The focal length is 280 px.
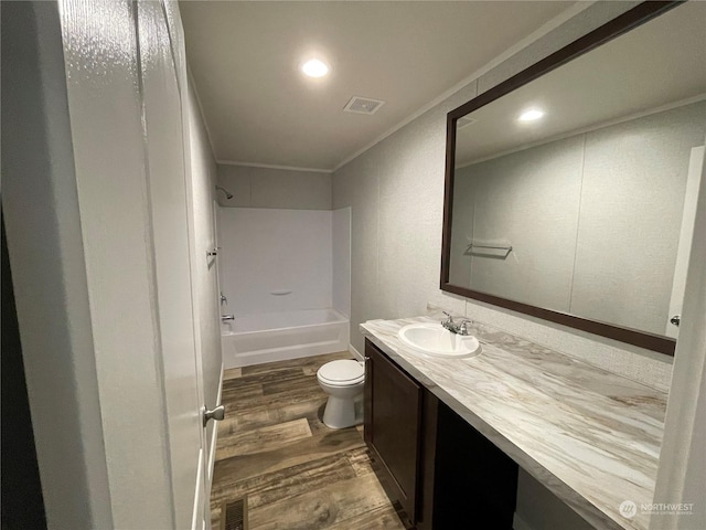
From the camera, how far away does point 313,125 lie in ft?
7.52

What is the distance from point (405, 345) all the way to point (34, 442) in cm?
139

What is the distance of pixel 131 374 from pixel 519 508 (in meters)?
1.88

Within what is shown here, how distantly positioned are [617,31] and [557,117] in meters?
0.31

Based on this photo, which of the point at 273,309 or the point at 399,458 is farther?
the point at 273,309

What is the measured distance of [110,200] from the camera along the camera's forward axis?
265 mm

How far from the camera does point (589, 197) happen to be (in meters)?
1.15

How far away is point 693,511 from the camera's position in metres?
0.37

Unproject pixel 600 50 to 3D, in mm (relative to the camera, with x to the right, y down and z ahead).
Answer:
(939, -814, 1068)

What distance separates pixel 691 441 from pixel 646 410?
0.83 meters

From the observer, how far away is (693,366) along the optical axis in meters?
0.37

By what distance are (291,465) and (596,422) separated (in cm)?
167

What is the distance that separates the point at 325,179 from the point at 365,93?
2.12 meters

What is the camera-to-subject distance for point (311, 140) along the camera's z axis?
2.66m

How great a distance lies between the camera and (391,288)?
248 cm

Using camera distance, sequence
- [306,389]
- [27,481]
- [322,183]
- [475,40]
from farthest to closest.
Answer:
[322,183] → [306,389] → [475,40] → [27,481]

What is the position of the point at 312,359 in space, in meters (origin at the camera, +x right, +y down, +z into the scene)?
(-0.47, 1.10, 3.29)

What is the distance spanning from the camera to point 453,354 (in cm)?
133

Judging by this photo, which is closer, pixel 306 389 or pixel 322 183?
pixel 306 389

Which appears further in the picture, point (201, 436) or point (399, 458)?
point (399, 458)

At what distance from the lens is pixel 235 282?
11.9 feet

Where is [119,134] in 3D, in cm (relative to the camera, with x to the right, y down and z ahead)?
(-25, -14, 30)

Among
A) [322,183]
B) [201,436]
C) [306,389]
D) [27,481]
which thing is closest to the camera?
[27,481]
